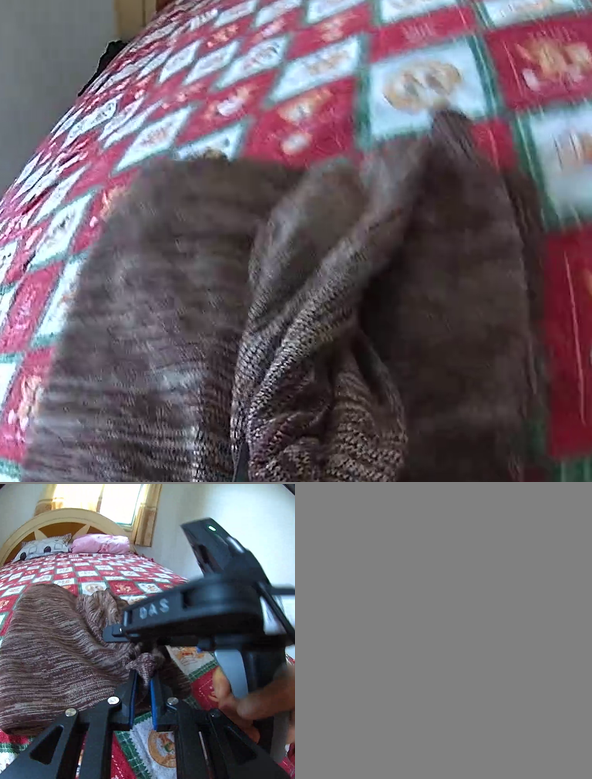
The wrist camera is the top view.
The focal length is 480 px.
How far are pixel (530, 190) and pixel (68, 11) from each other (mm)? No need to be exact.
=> 2092 mm
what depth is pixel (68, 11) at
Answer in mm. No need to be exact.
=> 1702 mm
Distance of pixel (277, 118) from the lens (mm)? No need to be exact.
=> 360 mm
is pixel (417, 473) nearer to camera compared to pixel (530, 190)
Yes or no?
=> yes
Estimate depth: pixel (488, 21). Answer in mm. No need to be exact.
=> 323 mm
